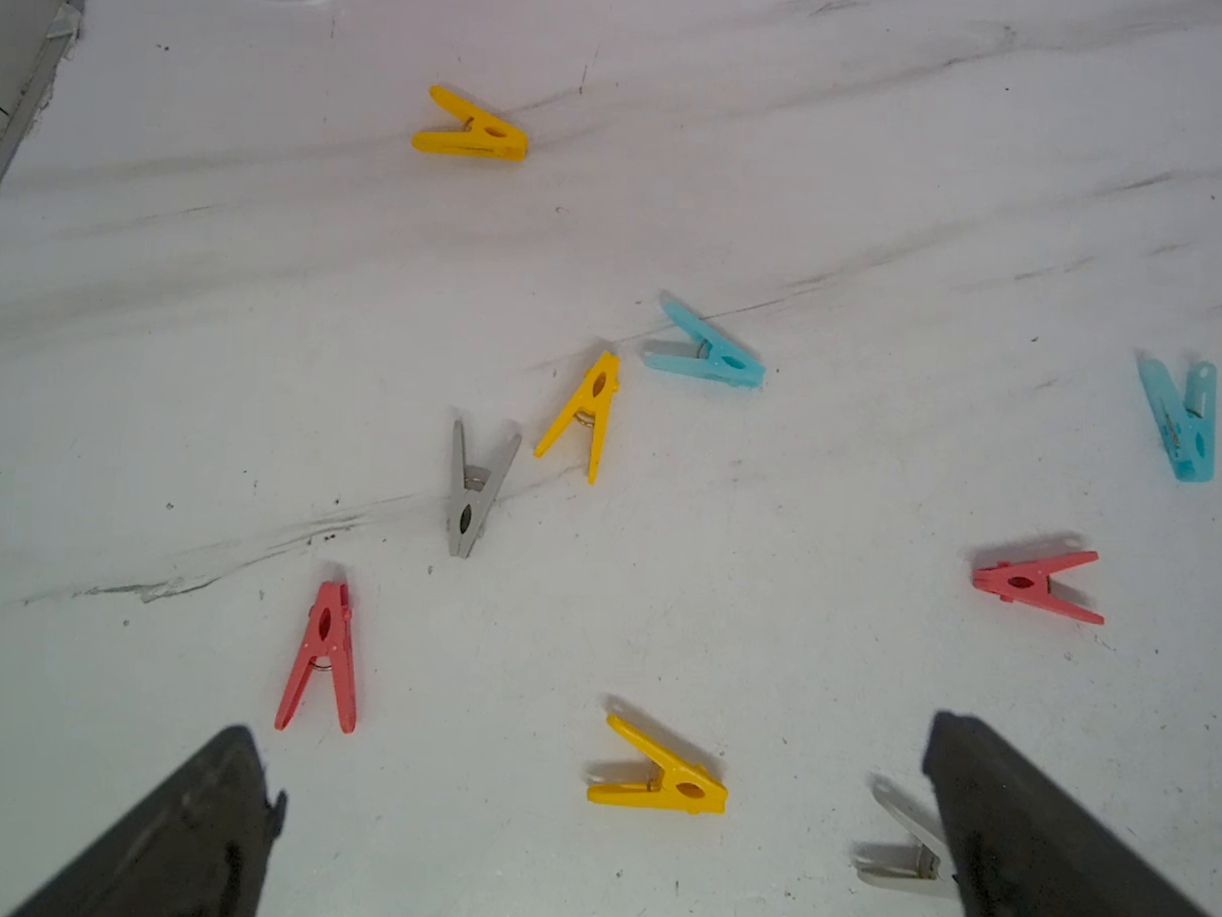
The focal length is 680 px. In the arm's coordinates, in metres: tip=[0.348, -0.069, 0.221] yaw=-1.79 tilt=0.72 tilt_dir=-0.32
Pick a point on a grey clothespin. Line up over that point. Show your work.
Grey clothespin: at (478, 480)
Going straight down, the gripper lands at: (536, 609)
Gap right in the image ≈ -0.027 m
Gap up in the image ≈ 0.051 m
Image right, in the arm's axes = (cos(yaw), sin(yaw)) = (cos(-1.79), sin(-1.79)) = (-0.217, -0.976)
Image up, in the arm's axes = (-sin(yaw), cos(yaw)) = (0.976, -0.217)
Move = gap right × image right + gap up × image up = -0.027 × (-0.217, -0.976) + 0.051 × (0.976, -0.217) = (0.056, 0.015) m
New position = tip + move = (0.348, -0.069) + (0.056, 0.015) = (0.404, -0.054) m
Distance to move = √(0.056² + 0.015²) = 0.058 m
Already lined up (within 0.02 m)? 0.058 ≥ 0.02, so no
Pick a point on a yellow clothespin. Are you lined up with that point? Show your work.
Yellow clothespin: at (680, 787)
Going straight down, the gripper lands at: (536, 609)
Gap right in the image ≈ 0.059 m
Gap up in the image ≈ -0.067 m
Image right, in the arm's axes = (cos(yaw), sin(yaw)) = (cos(-1.79), sin(-1.79)) = (-0.217, -0.976)
Image up, in the arm's axes = (-sin(yaw), cos(yaw)) = (0.976, -0.217)
Move = gap right × image right + gap up × image up = 0.059 × (-0.217, -0.976) + (-0.067) × (0.976, -0.217) = (-0.078, -0.043) m
New position = tip + move = (0.348, -0.069) + (-0.078, -0.043) = (0.270, -0.112) m
Distance to move = √((-0.078)² + (-0.043)²) = 0.089 m
Lined up (within 0.02 m)? 0.089 ≥ 0.02, so no
